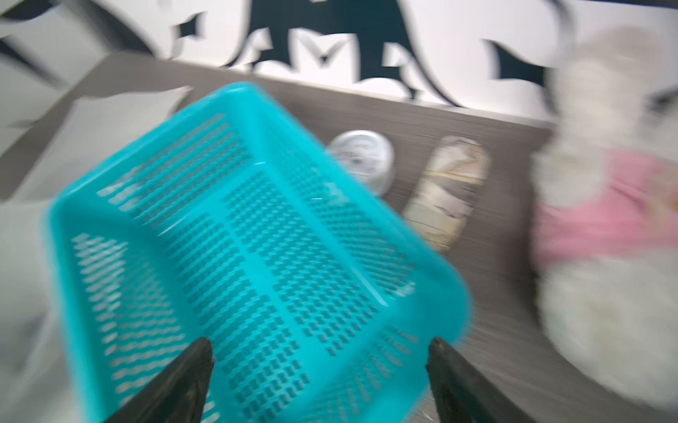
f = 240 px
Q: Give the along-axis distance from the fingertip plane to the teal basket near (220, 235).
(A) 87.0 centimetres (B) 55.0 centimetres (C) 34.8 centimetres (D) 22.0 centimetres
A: D
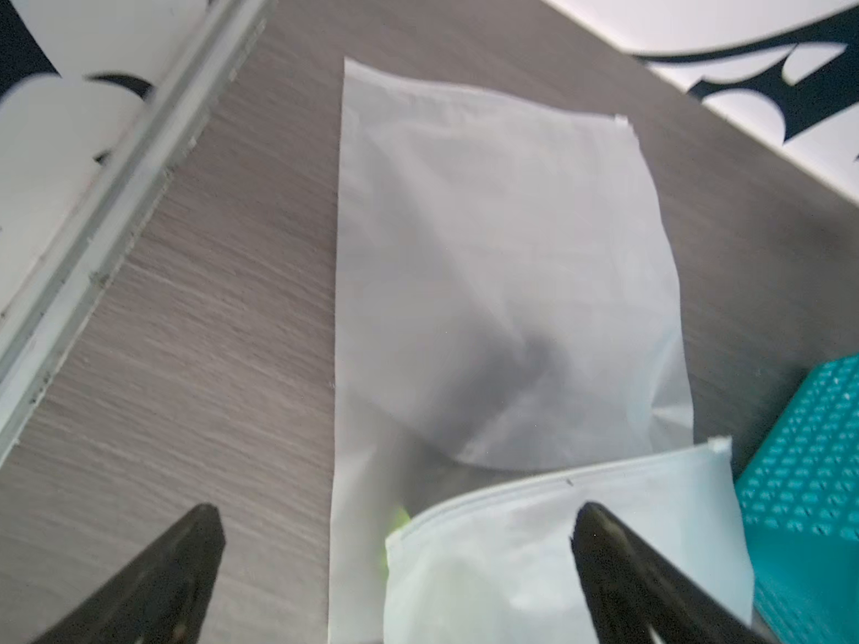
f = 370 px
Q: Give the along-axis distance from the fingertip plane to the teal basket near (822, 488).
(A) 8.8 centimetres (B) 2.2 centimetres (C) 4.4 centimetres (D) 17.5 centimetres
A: A
